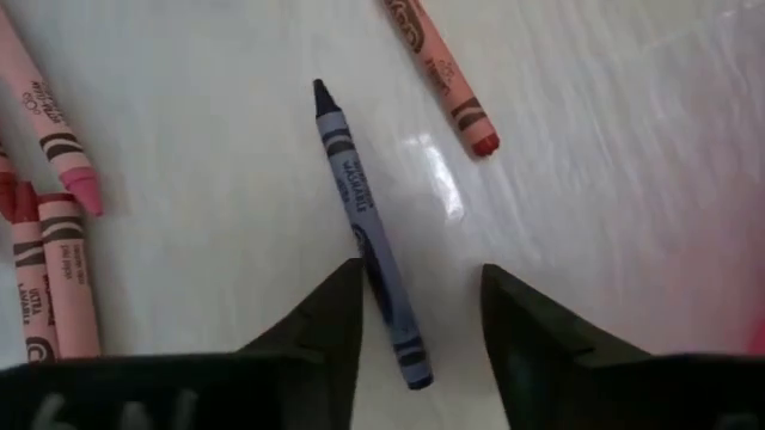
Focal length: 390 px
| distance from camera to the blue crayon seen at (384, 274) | 0.115 m |
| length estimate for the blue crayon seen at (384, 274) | 0.100 m |
